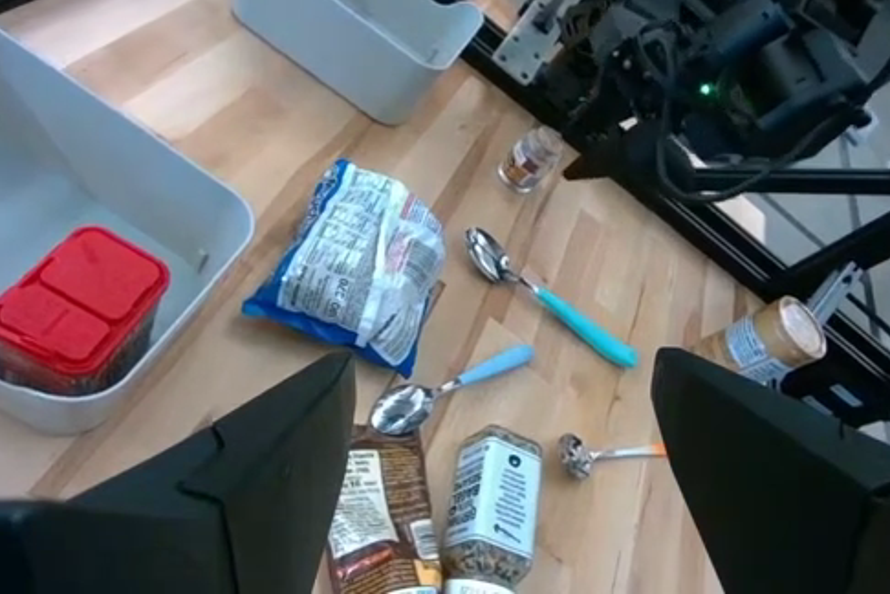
If the hand keeps moving straight where it points, how far until the fingertips are level with the red-lidded container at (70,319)? (Unit: meters) No need to be exact.
That'd be 0.13 meters.
Q: lateral offset of the red-lidded container from the end effector's fingertips. (Unit: meters) No need to be exact.
0.17 meters to the left, more or less.
What's the remaining forward stroke to the white bin at (4,162)? (Unit: meters) No need to be exact.
0.25 meters or so.
On the wrist camera, does the arm need to shift up or down to be pointed dead at the spice jar at (489,539)?
Go down.
Lateral offset, tool tip to the white bin at (4,162)? (Unit: meters) No need to be exact.
Estimate: 0.27 meters to the left.
